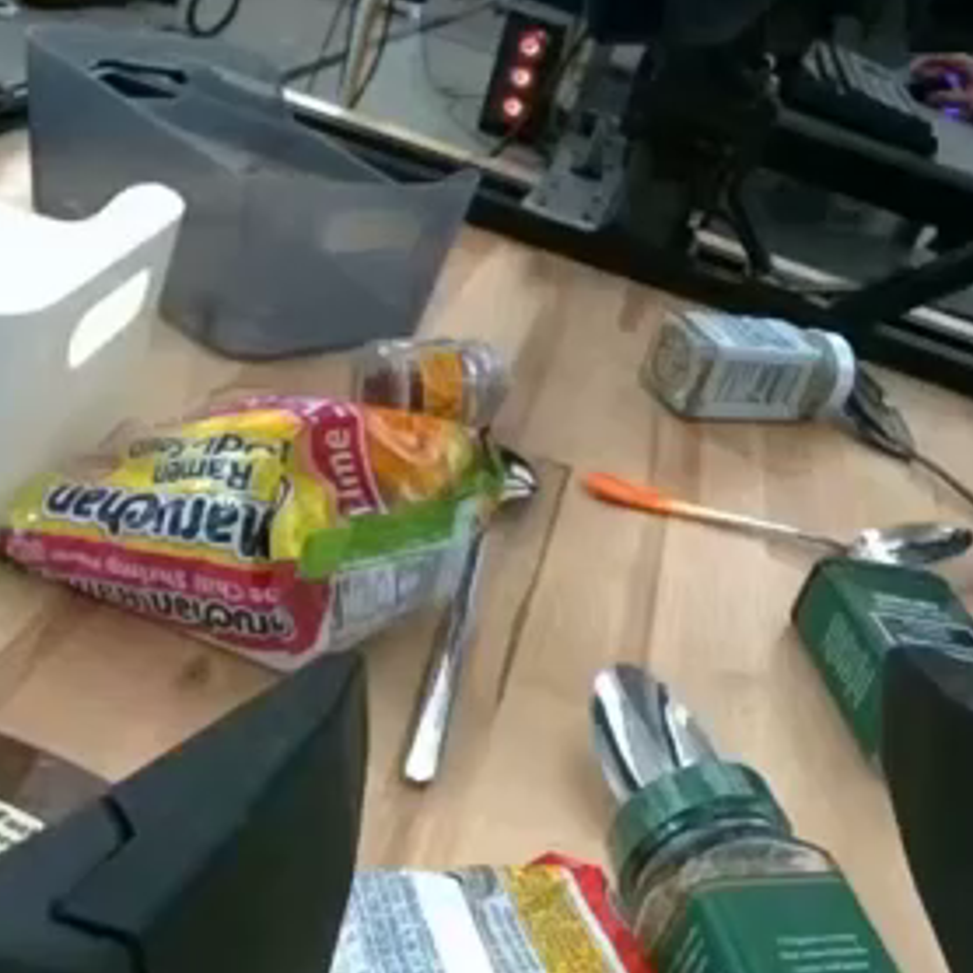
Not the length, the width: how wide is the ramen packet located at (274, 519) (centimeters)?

The ramen packet located at (274, 519): about 7.1cm.

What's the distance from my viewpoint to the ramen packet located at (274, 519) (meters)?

Somewhere near 0.300m.

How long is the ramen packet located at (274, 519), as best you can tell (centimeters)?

10.9cm end to end.

